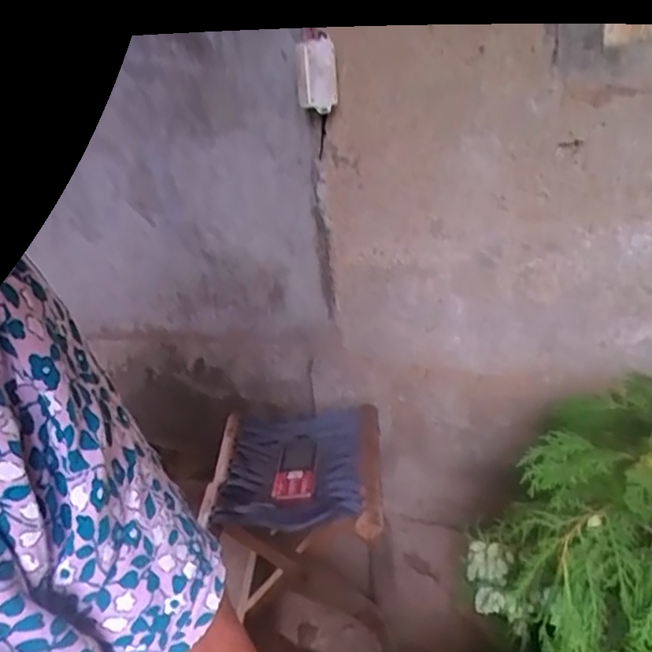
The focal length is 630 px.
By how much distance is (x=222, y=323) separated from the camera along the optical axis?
3.980 ft

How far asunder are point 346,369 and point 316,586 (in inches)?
13.91

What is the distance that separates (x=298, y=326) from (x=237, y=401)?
0.699 feet

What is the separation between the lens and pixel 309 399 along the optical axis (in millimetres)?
1161

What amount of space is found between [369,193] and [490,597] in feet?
1.953

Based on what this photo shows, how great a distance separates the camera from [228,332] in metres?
1.213

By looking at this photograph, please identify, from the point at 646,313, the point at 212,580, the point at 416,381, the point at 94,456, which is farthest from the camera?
the point at 416,381

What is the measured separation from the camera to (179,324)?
1241 mm

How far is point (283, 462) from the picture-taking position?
87.2 cm

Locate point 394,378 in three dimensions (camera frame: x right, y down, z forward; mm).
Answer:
(114, 88, 1055)

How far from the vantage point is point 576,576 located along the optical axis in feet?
1.655

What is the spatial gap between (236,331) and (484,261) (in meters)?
0.483

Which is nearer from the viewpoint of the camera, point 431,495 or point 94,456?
point 94,456

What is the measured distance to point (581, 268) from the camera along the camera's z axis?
3.037 feet

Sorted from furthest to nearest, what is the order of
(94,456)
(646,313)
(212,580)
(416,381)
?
1. (416,381)
2. (646,313)
3. (212,580)
4. (94,456)

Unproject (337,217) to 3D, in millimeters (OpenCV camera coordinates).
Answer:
(18, -174, 1015)

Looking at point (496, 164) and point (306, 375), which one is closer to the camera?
point (496, 164)

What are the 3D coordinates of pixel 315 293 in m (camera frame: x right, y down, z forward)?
(-0.019, -0.057, 1.101)

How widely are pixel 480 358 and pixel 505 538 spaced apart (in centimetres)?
41.3

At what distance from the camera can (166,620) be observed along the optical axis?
10.05 inches

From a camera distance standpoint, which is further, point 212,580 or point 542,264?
point 542,264

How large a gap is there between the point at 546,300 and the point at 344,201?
1.156 feet

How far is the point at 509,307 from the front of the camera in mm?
1012
